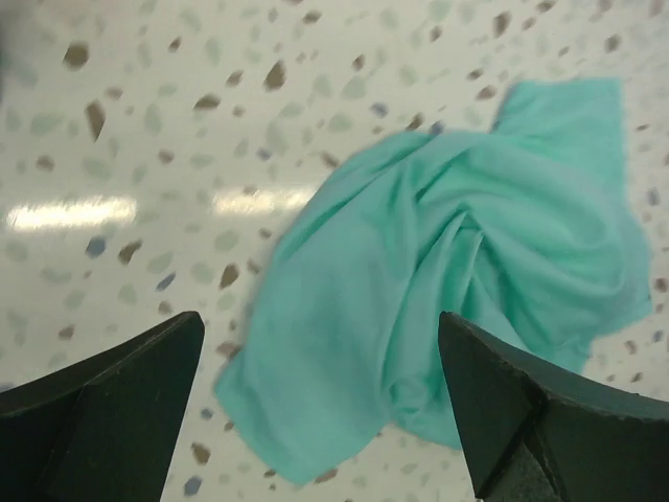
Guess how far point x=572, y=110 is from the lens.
Along the camera's viewing axis, point x=572, y=110 is 41.3 centimetres out.
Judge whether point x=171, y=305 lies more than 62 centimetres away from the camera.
no
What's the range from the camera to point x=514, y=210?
Looking through the camera, point x=514, y=210 is about 34.5 centimetres away.
